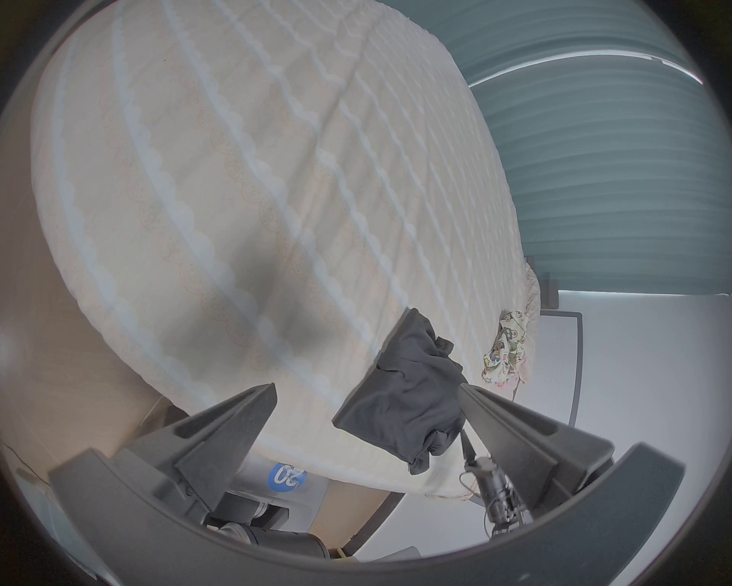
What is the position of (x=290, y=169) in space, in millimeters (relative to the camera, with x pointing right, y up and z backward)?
(-70, 115, -159)

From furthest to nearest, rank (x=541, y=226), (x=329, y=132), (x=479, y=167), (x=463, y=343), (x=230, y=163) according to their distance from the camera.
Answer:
(x=541, y=226) > (x=479, y=167) > (x=463, y=343) > (x=329, y=132) > (x=230, y=163)

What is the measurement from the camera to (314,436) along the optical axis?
17.9cm

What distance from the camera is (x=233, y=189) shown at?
0.130m

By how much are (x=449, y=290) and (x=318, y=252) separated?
10.68 inches

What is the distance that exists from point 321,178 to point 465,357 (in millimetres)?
464

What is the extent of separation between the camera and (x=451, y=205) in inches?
14.53

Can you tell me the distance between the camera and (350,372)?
210 mm

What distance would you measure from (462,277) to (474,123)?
2.339ft

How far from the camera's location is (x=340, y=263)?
0.657 ft

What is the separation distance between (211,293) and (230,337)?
0.121 ft

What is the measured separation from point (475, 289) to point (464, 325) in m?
0.106

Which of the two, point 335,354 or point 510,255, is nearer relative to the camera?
point 335,354

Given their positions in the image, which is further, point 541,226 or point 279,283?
point 541,226

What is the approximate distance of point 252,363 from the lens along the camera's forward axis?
0.474 ft

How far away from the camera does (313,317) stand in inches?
7.14

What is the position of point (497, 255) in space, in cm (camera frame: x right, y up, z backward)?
(46.2, 13.3, -61.1)

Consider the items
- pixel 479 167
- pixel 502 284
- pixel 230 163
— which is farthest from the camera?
pixel 502 284

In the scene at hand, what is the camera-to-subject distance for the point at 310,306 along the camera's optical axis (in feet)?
0.587

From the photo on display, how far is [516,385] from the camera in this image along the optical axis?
3.503 feet

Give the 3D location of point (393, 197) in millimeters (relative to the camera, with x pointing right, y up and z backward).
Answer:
(38, 131, -254)

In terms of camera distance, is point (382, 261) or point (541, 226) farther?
point (541, 226)

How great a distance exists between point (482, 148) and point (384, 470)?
39.85 inches
